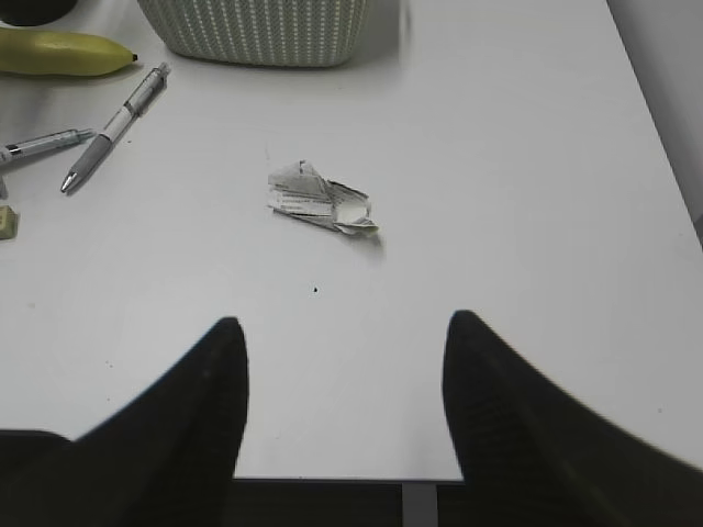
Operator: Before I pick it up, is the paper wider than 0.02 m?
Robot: yes
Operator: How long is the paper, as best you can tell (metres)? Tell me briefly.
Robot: I'd say 0.078 m.
